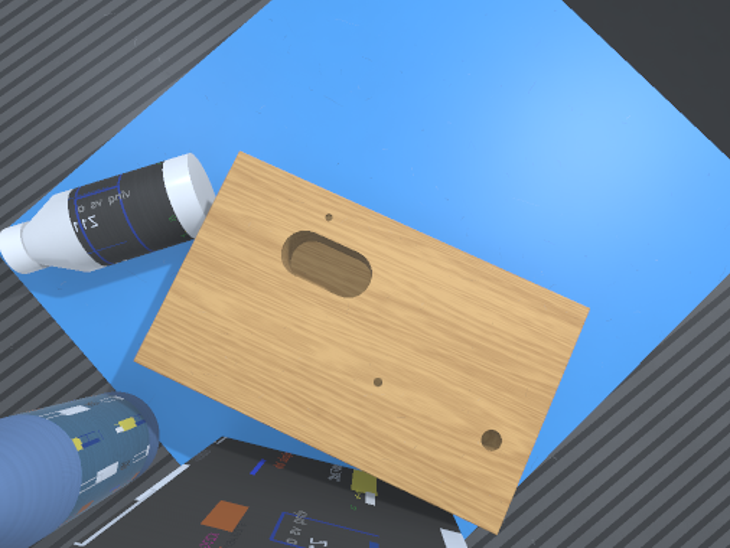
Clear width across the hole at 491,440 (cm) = 1
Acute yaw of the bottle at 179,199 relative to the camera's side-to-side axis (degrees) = 18
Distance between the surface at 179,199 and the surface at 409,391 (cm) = 17
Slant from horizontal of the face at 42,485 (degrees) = 61
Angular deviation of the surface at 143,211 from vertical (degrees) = 71
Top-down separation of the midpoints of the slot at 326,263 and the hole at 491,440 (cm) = 12
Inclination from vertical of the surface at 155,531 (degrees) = 0
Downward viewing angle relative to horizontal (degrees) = 84
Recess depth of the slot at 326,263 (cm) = 3
